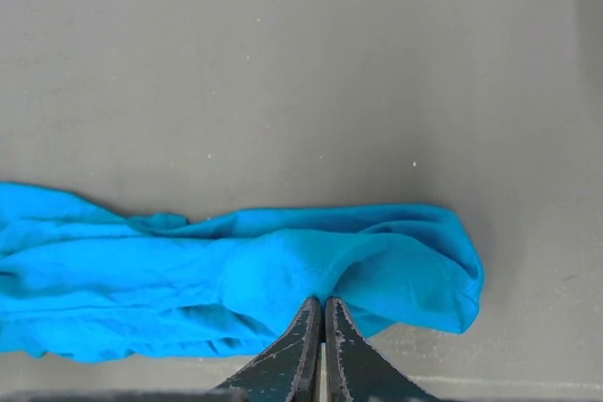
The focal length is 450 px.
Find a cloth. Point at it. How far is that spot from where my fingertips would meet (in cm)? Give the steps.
Where the fingertips would meet: pixel (324, 306), depth ~ 14.9 cm
Cloth: pixel (79, 281), depth ~ 34.7 cm
Ahead = object depth - fingertip depth = 34.7 - 14.9 = 19.8 cm
Right of the fingertips ~ -19.7 cm
Down from the fingertips ~ 0.8 cm
Distance = sqrt(ahead**2 + right**2 + down**2) = sqrt(19.8**2 + (-19.7)**2 + 0.8**2) = 27.9 cm
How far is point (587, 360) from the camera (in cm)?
26.5
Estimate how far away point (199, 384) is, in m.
0.370
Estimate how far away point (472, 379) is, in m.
0.290
